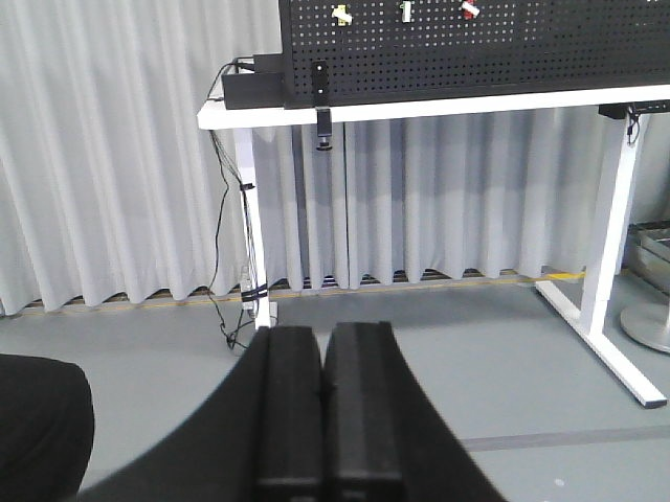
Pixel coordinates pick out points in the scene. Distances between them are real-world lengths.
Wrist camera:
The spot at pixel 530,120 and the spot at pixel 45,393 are 169 cm apart.
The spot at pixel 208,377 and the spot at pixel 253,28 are 112 cm apart.
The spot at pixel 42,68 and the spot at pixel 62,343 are 92 cm apart.
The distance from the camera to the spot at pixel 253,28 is 169 cm.
